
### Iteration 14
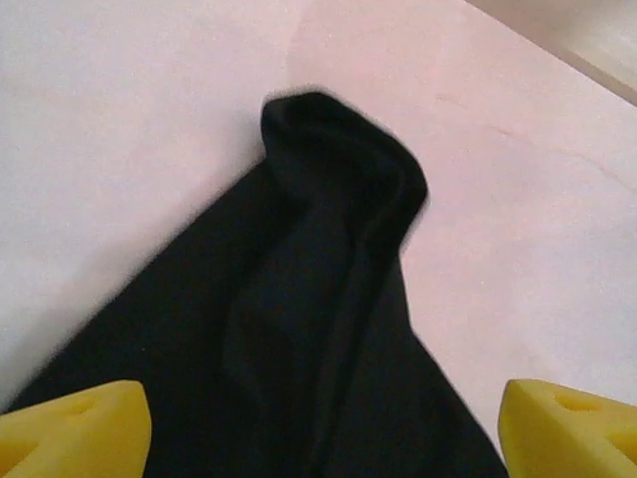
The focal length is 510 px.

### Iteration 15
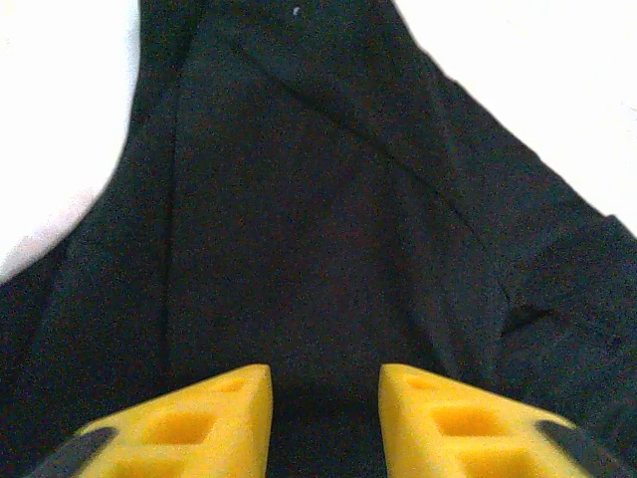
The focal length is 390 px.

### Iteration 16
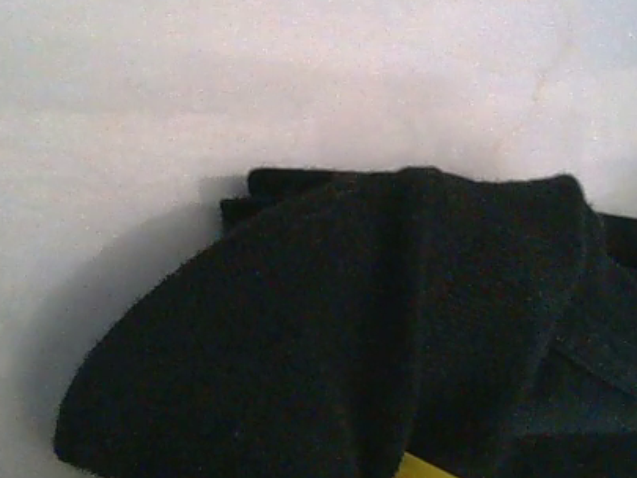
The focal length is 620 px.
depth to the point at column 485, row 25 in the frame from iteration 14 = 27.1 cm
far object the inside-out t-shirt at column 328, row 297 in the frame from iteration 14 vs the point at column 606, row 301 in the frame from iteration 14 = the point at column 606, row 301 in the frame from iteration 14
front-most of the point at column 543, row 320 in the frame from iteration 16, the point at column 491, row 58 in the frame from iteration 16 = the point at column 543, row 320 in the frame from iteration 16
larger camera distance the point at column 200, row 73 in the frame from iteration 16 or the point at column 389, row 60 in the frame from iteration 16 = the point at column 389, row 60 in the frame from iteration 16
